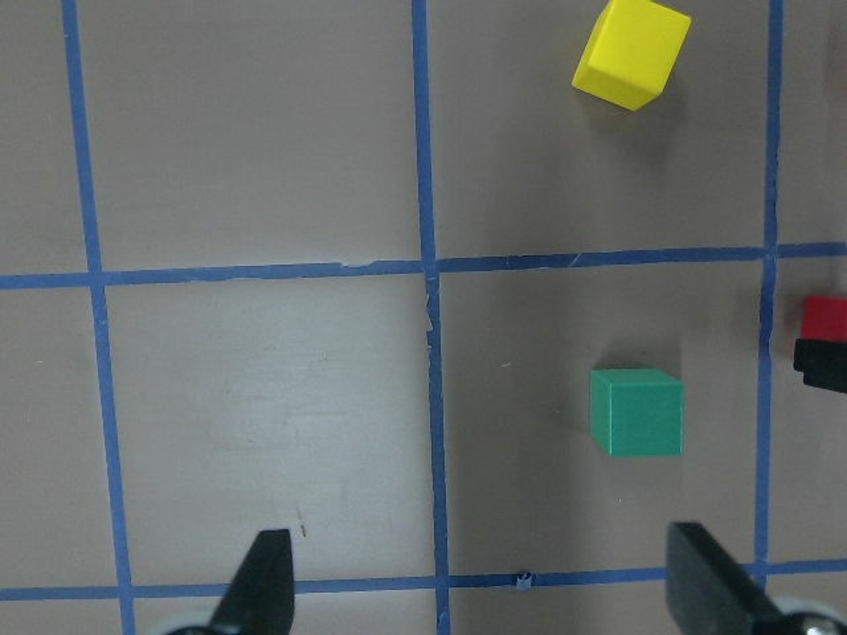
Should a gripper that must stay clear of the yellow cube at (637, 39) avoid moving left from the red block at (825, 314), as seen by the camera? yes
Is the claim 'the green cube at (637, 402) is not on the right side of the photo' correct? no
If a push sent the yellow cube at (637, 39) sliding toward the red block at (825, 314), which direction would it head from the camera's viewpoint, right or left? right
